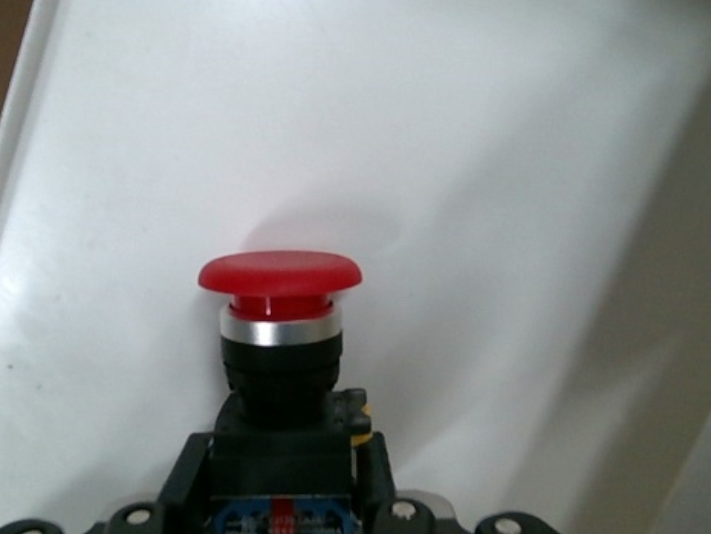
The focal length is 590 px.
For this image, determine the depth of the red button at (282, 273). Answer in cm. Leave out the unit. 13.3
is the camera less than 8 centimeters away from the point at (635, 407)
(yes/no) No.
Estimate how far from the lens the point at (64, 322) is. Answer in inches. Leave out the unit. 6.2
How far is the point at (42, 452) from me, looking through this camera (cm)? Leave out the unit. 16.6
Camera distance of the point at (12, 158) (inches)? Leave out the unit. 5.7
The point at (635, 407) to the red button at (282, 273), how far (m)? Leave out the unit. 0.117
